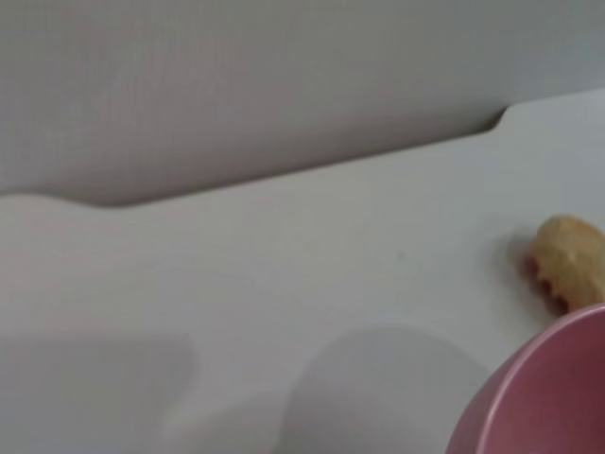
Now find how far the bread near (569, 260) is from pixel (175, 212). In millimetres, please. 239 millimeters
Distance, pixel (175, 238) to pixel (281, 245) in millimetres? 62 millimeters
What distance is the bread near (569, 260) from the camera at in millimetres? 353 millimeters
Pixel (175, 238) — depth in millimetres? 327 millimeters
What's the z-distance of pixel (257, 232) from the camera in millimetres? 345 millimeters
